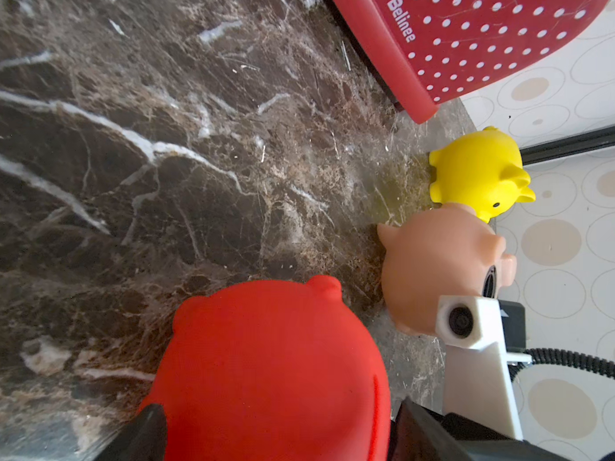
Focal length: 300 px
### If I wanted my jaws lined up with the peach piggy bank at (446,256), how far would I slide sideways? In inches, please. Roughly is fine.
About 6 in to the right.

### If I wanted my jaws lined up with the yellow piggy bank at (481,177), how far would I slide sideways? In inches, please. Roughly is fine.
About 10 in to the right.

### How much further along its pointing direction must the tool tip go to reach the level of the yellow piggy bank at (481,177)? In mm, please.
Roughly 318 mm.

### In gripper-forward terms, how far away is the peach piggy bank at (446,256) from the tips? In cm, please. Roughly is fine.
16 cm more.

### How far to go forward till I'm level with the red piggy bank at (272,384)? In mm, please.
10 mm along the approach axis.

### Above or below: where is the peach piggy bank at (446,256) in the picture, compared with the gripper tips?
In the picture, the peach piggy bank at (446,256) is above the gripper tips.

